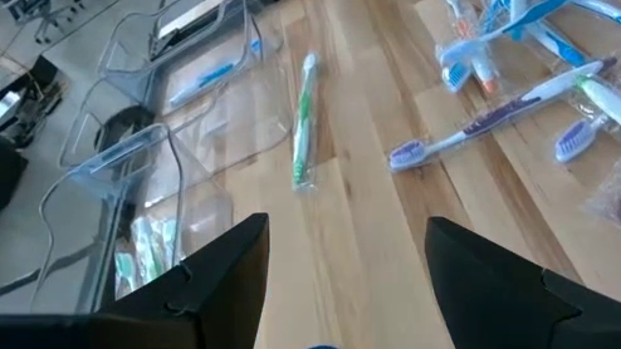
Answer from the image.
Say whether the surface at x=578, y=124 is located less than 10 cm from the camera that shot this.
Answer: No.
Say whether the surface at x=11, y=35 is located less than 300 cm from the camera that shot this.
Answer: No.
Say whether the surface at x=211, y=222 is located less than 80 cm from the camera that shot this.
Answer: Yes.
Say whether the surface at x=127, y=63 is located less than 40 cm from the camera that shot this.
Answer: No.
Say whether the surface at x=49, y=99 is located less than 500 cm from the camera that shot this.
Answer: Yes.
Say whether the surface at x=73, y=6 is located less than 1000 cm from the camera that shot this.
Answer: Yes.
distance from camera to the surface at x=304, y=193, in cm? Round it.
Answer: Approx. 39 cm.
